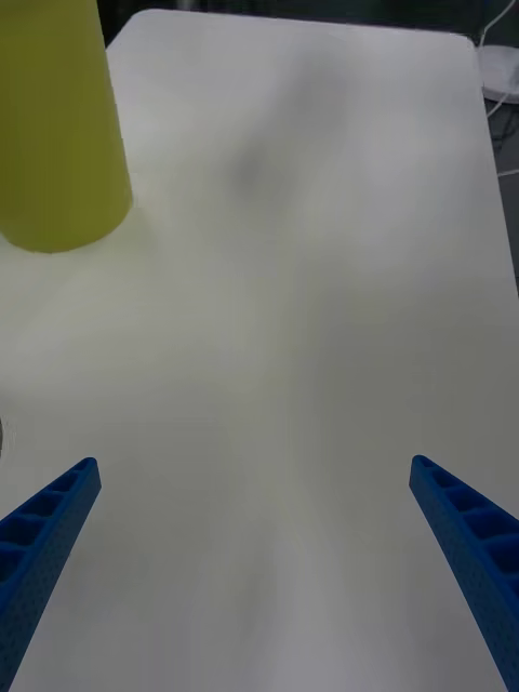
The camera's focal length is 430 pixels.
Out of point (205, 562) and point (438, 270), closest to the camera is point (205, 562).
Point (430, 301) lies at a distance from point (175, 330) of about 24.9 cm.
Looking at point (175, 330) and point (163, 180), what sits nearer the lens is point (175, 330).
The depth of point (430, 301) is 41.5 cm.
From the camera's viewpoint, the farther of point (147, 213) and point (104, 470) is point (147, 213).
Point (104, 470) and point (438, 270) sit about 36.8 cm from each other.
